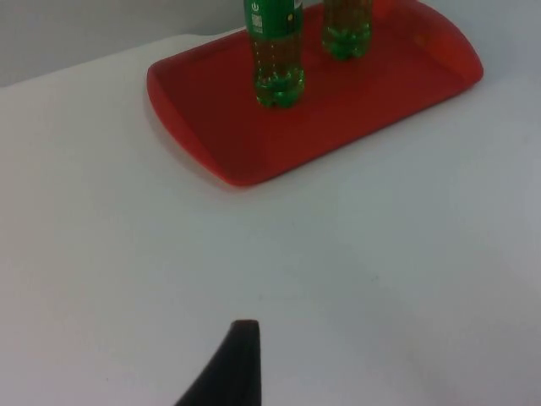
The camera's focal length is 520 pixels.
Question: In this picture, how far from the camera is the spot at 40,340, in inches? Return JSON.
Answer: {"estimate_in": 17.4}

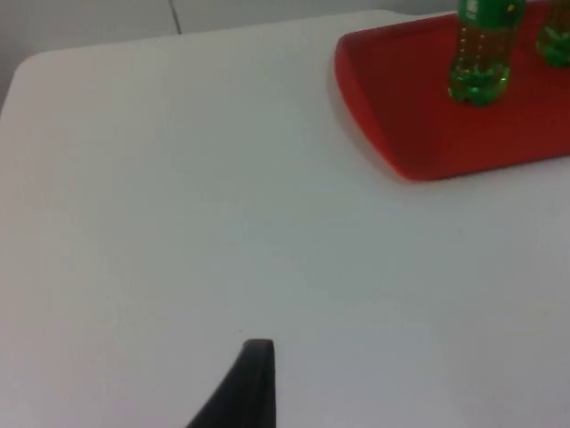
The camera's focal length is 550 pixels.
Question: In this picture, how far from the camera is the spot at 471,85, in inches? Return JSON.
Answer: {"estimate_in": 23.0}

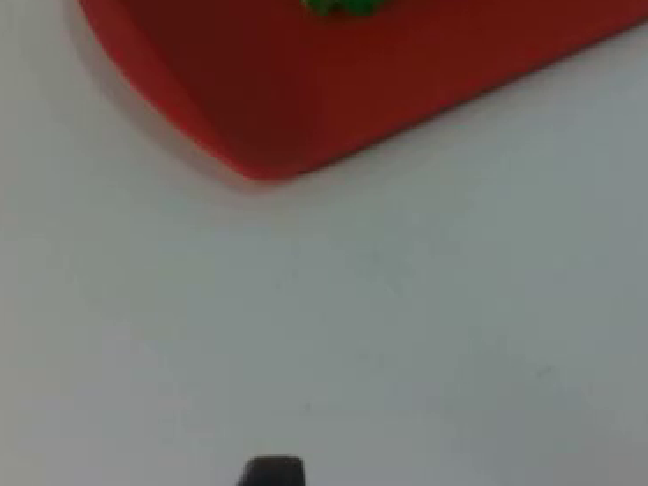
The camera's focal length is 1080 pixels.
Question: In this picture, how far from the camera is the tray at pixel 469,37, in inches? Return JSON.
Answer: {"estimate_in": 23.5}

